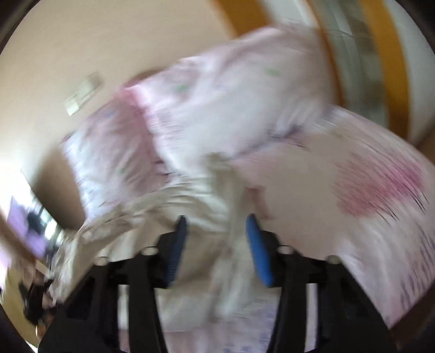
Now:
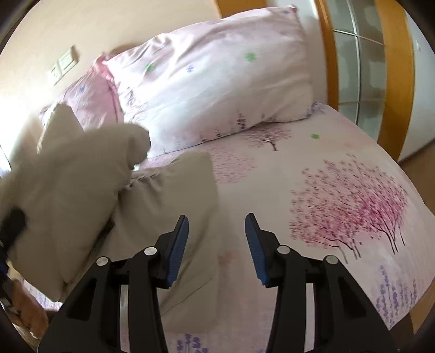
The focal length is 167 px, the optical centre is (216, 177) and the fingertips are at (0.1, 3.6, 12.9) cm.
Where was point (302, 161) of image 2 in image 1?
[330, 158]
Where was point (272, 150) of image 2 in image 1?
[302, 152]
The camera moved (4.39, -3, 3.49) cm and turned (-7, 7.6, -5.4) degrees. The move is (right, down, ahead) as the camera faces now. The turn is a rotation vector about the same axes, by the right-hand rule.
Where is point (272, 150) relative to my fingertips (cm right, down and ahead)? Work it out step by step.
Same point in image 1: (302, 152)
Lens distortion: too large to triangulate
Estimated depth ~ 32.8 cm
Right of the camera ~ 11.5 cm
Down from the camera ~ -5.5 cm
From the fingertips = (right, down, depth) - fingertips = (11.5, -5.5, 32.8) - (0.1, 3.6, 12.9) = (11.4, -9.1, 19.9) cm
Between the fingers? no
